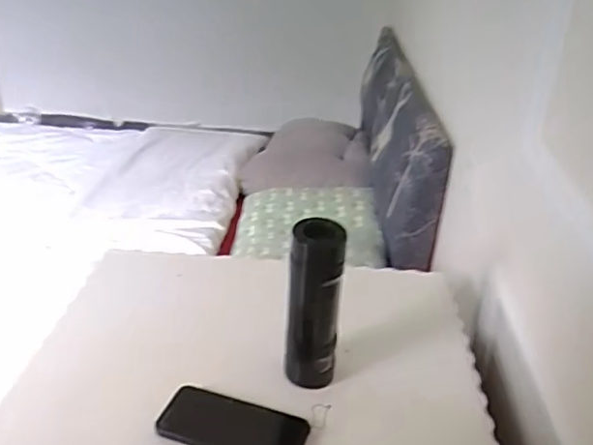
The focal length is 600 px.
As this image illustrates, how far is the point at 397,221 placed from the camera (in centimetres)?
140.2

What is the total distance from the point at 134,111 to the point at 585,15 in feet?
7.213

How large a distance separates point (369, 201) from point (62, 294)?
3.070 ft

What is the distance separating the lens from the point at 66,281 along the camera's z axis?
1.705m

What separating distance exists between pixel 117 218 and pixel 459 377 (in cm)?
114.3

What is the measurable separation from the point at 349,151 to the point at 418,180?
2.730 ft

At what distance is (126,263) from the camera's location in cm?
103.1

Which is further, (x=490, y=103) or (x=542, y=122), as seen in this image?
(x=490, y=103)

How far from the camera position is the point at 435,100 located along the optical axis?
1.325m

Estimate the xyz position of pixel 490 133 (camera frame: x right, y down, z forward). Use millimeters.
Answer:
(356, -162, 1106)

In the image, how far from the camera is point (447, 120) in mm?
1222

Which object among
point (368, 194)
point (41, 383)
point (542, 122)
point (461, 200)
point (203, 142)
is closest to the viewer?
point (41, 383)

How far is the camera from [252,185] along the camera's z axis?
1987 mm

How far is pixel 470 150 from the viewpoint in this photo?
1173mm

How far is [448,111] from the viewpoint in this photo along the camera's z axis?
1227 mm

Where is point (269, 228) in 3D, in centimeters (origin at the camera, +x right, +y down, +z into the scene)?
(-7.6, 1.8, 167.7)

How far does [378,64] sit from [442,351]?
1.605m

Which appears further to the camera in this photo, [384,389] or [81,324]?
[81,324]

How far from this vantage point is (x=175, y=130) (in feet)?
8.331

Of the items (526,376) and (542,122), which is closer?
(526,376)

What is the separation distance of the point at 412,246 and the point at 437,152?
8.57 inches

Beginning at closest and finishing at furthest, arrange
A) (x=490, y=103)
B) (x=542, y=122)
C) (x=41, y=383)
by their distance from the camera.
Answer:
(x=41, y=383), (x=542, y=122), (x=490, y=103)

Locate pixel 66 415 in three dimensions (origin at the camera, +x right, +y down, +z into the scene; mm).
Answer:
(-275, 230, 704)
